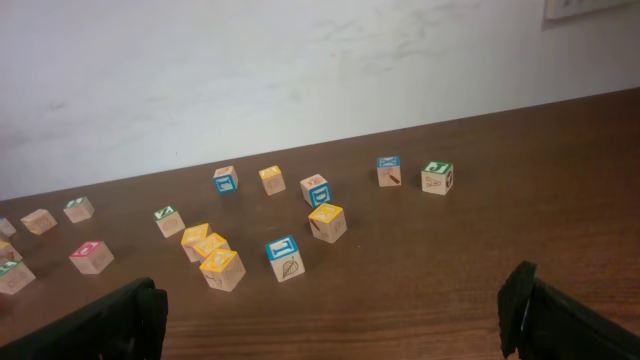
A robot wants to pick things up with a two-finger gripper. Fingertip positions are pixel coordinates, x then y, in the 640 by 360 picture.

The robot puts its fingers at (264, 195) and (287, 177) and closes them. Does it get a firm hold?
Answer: Yes

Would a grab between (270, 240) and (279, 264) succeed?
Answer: No

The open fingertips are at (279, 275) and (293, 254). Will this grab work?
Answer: No

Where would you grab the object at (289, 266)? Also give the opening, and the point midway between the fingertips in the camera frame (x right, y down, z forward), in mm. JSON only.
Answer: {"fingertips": [[264, 274], [309, 254]], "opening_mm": 52, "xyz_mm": [-32, 91, 348]}

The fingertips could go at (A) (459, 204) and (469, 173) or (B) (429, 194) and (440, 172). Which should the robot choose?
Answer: B

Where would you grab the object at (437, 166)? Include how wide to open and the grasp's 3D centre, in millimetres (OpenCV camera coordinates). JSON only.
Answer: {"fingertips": [[413, 181], [463, 186]], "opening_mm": 63, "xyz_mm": [155, 6, 418]}

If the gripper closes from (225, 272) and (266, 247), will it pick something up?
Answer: No

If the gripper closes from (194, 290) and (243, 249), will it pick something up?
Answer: Yes

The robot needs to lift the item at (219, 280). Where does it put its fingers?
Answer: [[195, 272], [236, 246]]

